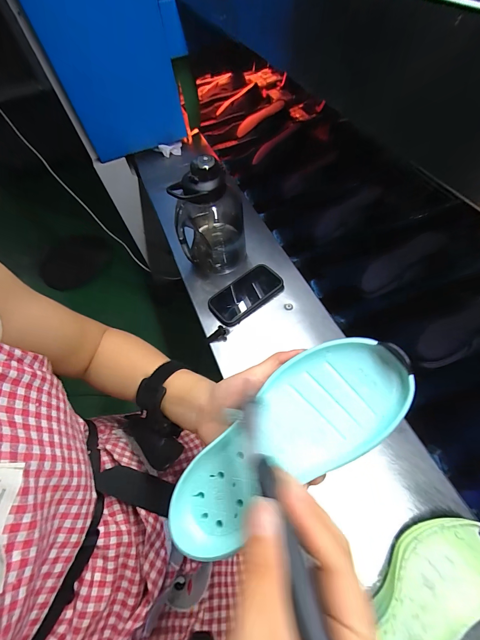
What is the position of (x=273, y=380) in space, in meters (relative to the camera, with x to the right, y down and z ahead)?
(0.028, 0.051, 0.235)

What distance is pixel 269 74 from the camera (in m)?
1.103

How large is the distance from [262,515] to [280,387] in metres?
0.107

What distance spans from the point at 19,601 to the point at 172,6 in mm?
1020

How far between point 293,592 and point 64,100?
1098 mm

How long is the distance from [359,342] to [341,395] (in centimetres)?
4.6

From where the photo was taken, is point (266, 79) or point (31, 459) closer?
point (31, 459)

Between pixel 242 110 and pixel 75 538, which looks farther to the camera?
pixel 242 110

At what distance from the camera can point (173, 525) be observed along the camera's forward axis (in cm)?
20.5

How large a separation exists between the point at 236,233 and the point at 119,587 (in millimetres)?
582

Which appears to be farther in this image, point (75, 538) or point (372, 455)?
point (372, 455)

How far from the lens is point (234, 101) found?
3.440 feet

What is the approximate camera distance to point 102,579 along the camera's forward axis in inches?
10.31

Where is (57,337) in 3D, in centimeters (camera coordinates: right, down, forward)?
(-17.0, 1.6, 26.0)

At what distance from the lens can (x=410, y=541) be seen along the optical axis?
0.338 m

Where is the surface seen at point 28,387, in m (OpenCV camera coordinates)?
(-0.158, 0.051, 0.209)

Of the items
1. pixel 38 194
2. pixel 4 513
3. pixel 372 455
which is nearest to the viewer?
pixel 4 513

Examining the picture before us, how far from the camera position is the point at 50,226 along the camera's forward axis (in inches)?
65.46

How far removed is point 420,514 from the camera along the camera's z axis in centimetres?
37.3

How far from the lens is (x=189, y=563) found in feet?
1.073

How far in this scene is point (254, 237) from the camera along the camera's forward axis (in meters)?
0.694

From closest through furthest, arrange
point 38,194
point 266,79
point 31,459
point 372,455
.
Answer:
1. point 31,459
2. point 372,455
3. point 266,79
4. point 38,194

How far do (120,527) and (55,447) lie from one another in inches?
5.20
